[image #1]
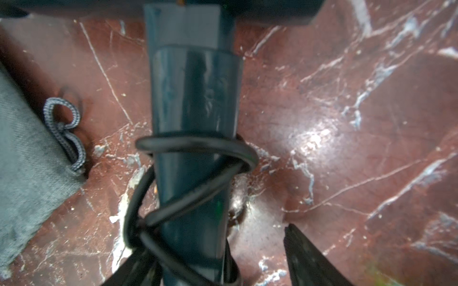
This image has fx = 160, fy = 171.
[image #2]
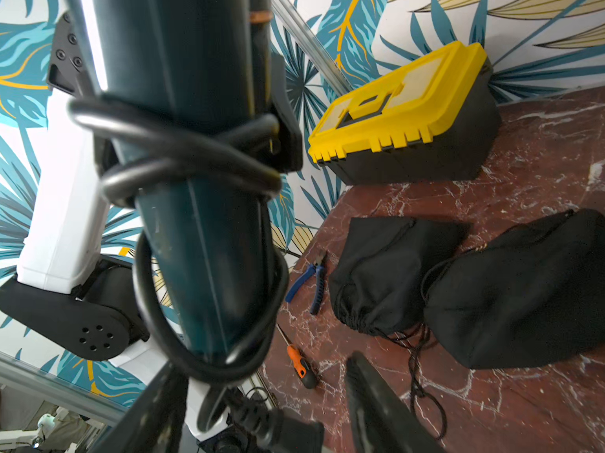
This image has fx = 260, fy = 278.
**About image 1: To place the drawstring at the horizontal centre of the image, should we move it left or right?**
right

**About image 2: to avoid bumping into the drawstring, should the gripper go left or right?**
left

